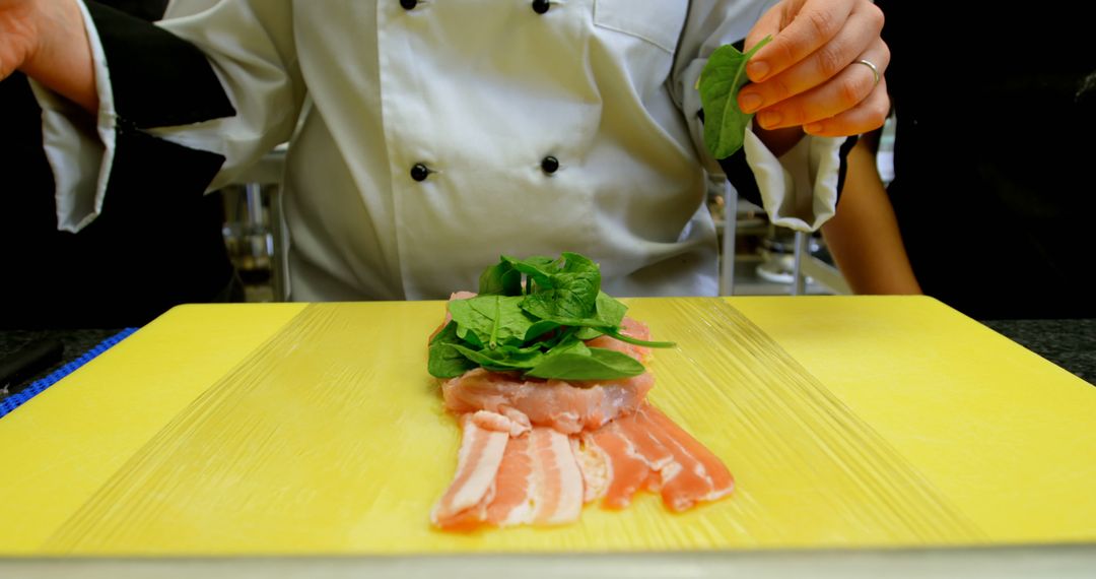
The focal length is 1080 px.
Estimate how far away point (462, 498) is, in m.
0.59
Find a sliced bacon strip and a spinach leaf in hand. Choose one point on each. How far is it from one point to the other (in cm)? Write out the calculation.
Sliced bacon strip: pixel (471, 474), depth ≈ 61.7 cm
Spinach leaf in hand: pixel (725, 99), depth ≈ 81.3 cm
Difference in the image plane ≈ 30.5 cm
Depth difference = 81.3 - 61.7 = 19.6 cm
Distance = √(difference in the image plane² + depth difference²) = √(30.5² + 19.6²) = 36.3 cm
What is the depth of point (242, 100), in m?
0.99
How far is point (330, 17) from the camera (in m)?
0.92
